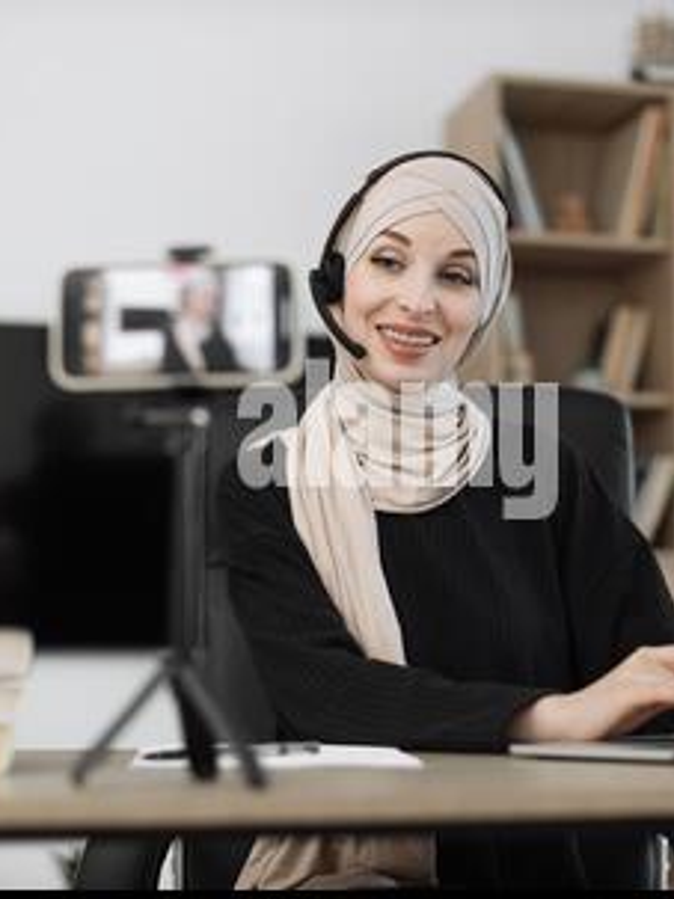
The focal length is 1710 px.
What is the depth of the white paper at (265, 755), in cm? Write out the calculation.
Edge pixels: (133, 756), (418, 756)
Physical size parallel to the image plane: about 18.4 cm
Size in pixels = 418 - 133 = 285 px
Distance = focal length * physical size / size in pixels = 1710 * 18.4 / 285 = 110.4 cm
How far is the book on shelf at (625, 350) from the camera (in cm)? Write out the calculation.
Edge pixels: (633, 304), (615, 394)
Physical size parallel to the image plane: about 20.2 cm
Size in pixels = sqrt((633 - 615)^2 + (394 - 304)^2) = 92 px
Distance = focal length * physical size / size in pixels = 1710 * 20.2 / 92 = 375.5 cm
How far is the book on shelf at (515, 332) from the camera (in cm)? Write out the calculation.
Edge pixels: (513, 294), (520, 382)
Physical size parallel to the image plane: about 19.0 cm
Size in pixels = sqrt((520 - 513)^2 + (382 - 294)^2) = 88 px
Distance = focal length * physical size / size in pixels = 1710 * 19.0 / 88 = 369.2 cm
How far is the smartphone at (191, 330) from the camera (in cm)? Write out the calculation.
Edge pixels: (48, 326), (299, 316)
Physical size parallel to the image plane: about 13.5 cm
Size in pixels = sqrt((299 - 48)^2 + (326 - 316)^2) = 251 px
Distance = focal length * physical size / size in pixels = 1710 * 13.5 / 251 = 92.0 cm
